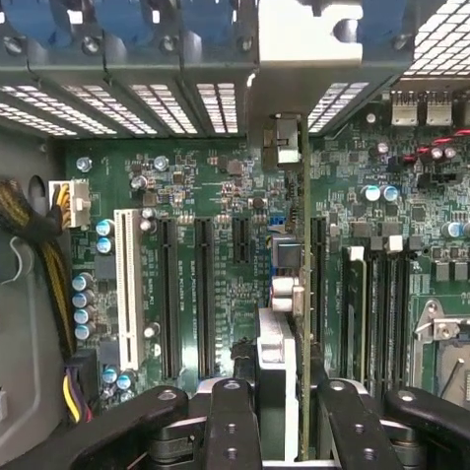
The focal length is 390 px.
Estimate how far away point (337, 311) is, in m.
0.22
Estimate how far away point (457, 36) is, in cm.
13.2
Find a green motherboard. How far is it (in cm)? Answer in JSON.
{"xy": [434, 252], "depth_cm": 21.7}
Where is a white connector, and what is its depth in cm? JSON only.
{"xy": [79, 186], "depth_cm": 19.7}
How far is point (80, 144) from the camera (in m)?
0.21
